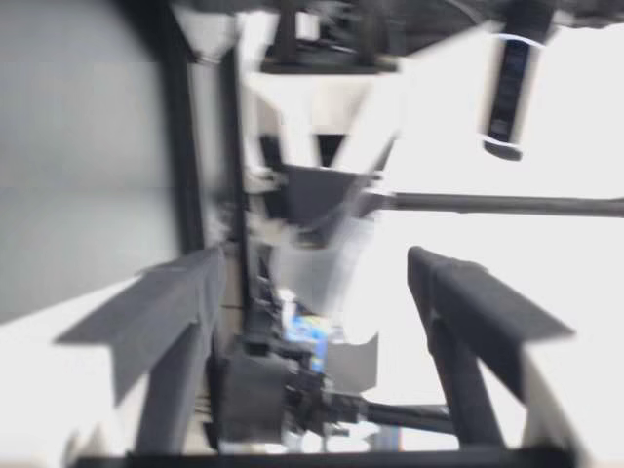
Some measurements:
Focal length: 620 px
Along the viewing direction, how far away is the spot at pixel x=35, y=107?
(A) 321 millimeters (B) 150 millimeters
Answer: A
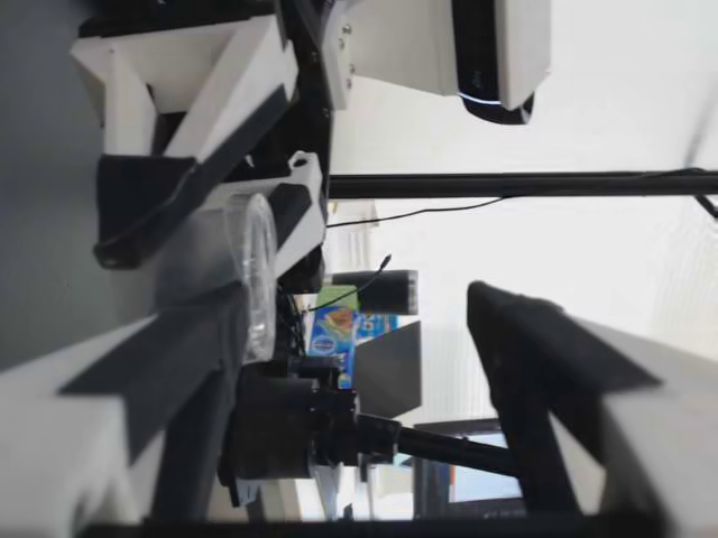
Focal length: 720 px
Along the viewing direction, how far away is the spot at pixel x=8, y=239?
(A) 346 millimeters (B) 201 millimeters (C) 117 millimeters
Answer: A
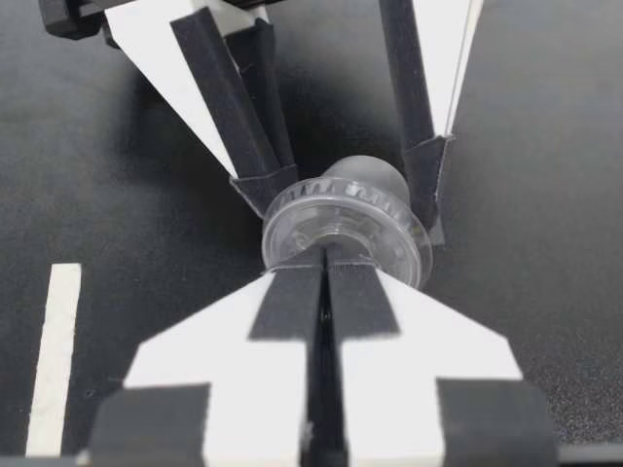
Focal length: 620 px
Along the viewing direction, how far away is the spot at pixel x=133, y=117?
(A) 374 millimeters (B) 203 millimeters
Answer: B
